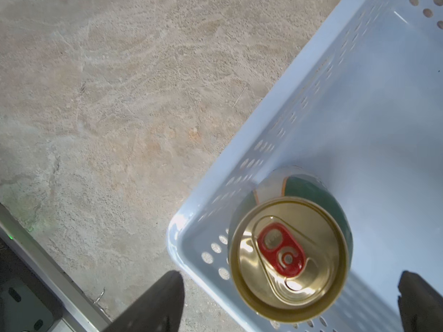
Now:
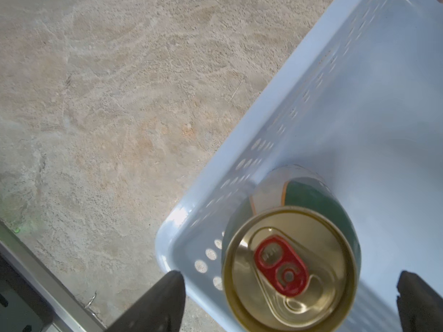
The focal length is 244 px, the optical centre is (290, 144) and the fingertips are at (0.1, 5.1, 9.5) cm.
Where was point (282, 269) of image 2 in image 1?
[282, 252]
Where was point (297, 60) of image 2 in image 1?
[296, 69]
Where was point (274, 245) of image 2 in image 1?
[275, 231]
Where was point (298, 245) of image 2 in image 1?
[296, 232]
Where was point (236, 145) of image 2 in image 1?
[240, 145]
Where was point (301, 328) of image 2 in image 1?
[298, 306]
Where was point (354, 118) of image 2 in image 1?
[350, 122]
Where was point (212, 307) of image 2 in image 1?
[219, 293]
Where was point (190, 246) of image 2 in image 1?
[197, 240]
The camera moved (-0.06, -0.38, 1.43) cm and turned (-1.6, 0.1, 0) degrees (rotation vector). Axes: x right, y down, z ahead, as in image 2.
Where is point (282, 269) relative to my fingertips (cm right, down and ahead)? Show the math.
Match in image 1: (282, 252)
Lens distortion: small
With the camera's turn undone = (282, 252) rotated by (1.6, -0.1, 0) degrees = (282, 244)
Shift in y = 244 - 269 = -25 px
Pixels from centre = 244 - 144 = 100 px
Depth = (focal length × move down - pixels from centre × move ahead) / shift = (244 × (-0.38) - 100 × 1.43) / (-25) = (-92.72 - 143) / (-25) = -235.72 / (-25) = 9.4 cm
Right of the camera ≈ -0.3 cm
Down from the camera ≈ 4.5 cm
Offset = (right, down, depth) - fingertips = (-0.3, 4.5, 9.4) - (0.1, 5.1, 9.5) = (-0.4, -0.6, -0.1) cm
Between the fingers? yes
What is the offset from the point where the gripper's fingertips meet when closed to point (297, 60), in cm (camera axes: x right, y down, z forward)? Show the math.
Match in image 1: (296, 69)
Lens distortion: small
With the camera's turn undone = (296, 69) rotated by (1.6, -0.1, 0) degrees = (296, 61)
Shift in x = 296 - 297 = -1 px, too small to triangulate
Estimated depth ≈ 13.2 cm
Right of the camera ≈ 0.4 cm
Down from the camera ≈ -4.2 cm
Offset = (right, down, depth) - fingertips = (0.4, -4.2, 13.2) - (0.1, 5.1, 9.5) = (0.3, -9.3, 3.7) cm
Between the fingers? no
